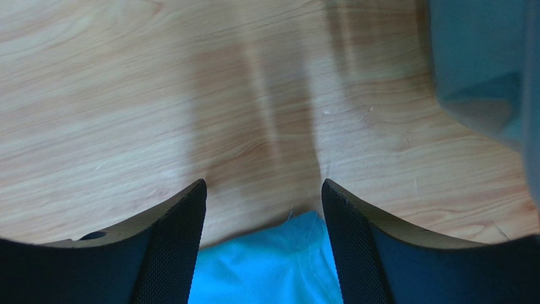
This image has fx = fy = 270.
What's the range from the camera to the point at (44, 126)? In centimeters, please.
Depth: 14.0 centimeters.
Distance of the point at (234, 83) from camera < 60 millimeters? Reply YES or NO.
NO
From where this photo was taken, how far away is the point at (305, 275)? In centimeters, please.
Roughly 17.3 centimeters from the viewpoint.
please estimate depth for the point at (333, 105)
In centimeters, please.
14.5 centimeters, roughly.
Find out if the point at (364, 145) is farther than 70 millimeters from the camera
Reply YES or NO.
YES
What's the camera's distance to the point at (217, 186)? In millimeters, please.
It's roughly 155 millimeters from the lens.
